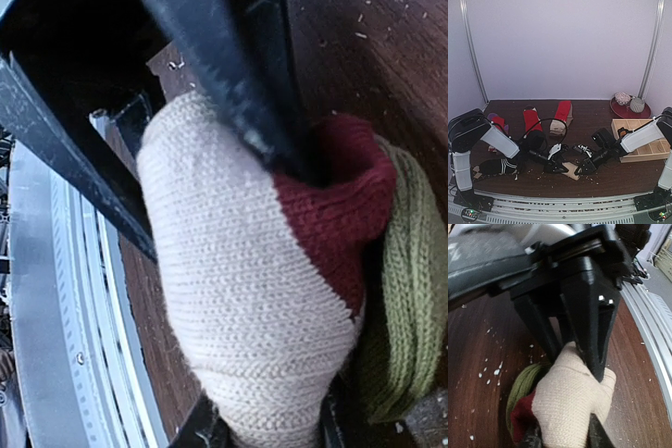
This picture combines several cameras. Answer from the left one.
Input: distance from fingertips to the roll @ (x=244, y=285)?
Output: Around 4.6 centimeters.
